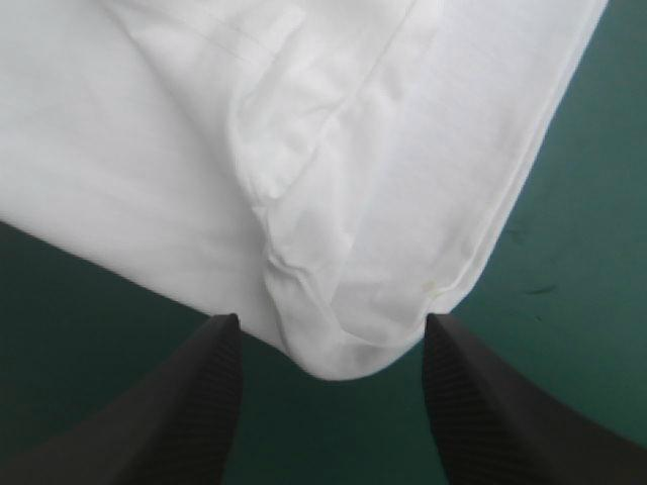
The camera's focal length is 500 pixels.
how far is the T-shirt at (354,345) in front of gripper along the direction its pointing
Report lengths in centimeters.
Answer:
3.3 cm.
how much to nudge the hand left or right for the T-shirt at (354,345)
Report lengths in centimeters.
Answer:
Right 0.9 cm.
